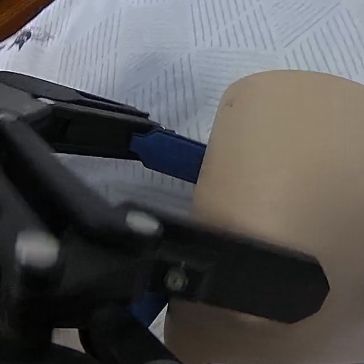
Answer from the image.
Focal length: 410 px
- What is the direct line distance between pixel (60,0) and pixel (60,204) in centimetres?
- Approx. 33.7 cm.
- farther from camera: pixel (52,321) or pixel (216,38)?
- Pixel (216,38).
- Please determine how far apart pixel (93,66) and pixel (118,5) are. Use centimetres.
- Approx. 7.1 cm.
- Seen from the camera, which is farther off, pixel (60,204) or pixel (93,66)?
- Pixel (93,66).
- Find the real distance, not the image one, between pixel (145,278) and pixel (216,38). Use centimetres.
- Approx. 22.1 cm.
